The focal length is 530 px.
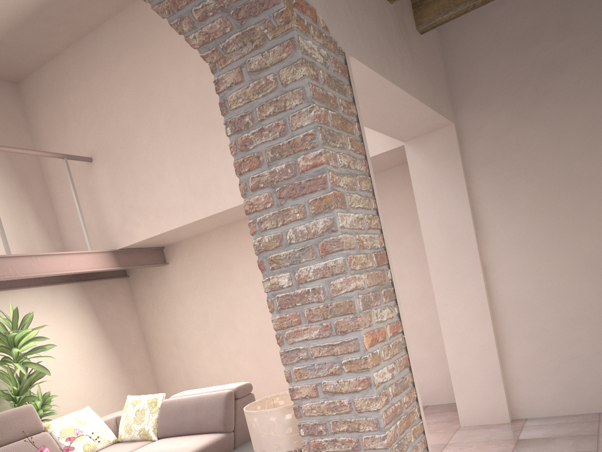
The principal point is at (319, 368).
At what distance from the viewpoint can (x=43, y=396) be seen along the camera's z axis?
4.95m

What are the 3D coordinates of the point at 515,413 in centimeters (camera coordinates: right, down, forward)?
(152, 35, 414)

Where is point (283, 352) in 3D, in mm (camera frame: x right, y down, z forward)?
(-147, -68, 2211)

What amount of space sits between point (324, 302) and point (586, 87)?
2.69 m

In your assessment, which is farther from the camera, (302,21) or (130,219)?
(130,219)

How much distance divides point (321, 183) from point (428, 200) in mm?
2265

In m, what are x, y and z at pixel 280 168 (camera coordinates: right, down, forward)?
(-0.15, -0.76, 2.03)

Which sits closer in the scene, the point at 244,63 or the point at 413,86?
the point at 244,63

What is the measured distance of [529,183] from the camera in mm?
3723

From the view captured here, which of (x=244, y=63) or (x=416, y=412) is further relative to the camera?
(x=416, y=412)

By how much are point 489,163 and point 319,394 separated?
8.44ft

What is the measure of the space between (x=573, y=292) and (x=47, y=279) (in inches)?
202

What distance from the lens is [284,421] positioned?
2399 mm

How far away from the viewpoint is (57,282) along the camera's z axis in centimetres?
582

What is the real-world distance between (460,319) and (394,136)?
1418mm

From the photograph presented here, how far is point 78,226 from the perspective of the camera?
19.4 ft

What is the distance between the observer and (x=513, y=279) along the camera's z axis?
392 centimetres

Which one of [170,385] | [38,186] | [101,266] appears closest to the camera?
[101,266]

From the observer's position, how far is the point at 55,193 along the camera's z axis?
5956 millimetres

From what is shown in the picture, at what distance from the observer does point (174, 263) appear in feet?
20.6

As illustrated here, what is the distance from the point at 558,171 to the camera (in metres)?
3.63

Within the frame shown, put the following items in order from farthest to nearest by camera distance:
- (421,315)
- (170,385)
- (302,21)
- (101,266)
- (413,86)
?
(170,385) → (101,266) → (421,315) → (413,86) → (302,21)

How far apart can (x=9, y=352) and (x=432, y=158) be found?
12.8 feet
